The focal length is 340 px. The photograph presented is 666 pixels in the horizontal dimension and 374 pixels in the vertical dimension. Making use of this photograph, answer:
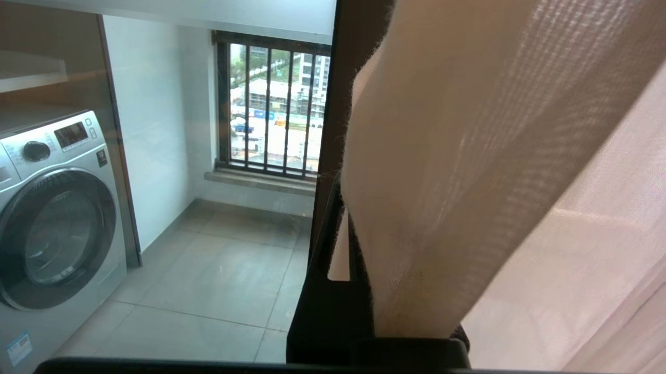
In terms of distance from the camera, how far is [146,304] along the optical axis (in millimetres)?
1403

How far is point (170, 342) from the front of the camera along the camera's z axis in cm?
127.9
